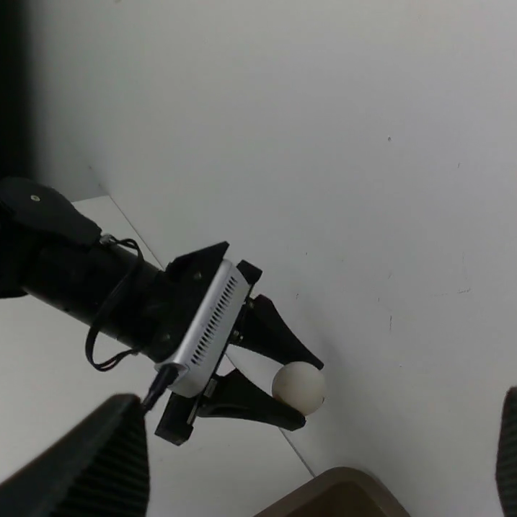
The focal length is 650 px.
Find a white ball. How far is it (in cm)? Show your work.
Location: (298, 388)
Edges: (277, 372), (324, 399)
Span in the image = sqrt((324 - 277)**2 + (399 - 372)**2) = 54 px
True span ~ 4.0 cm
Depth = focal length * true span / span in the image = 650 * 4.0 / 54 = 48.1 cm
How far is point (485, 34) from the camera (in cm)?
38.2
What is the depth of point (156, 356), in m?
0.398
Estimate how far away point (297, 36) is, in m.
0.513
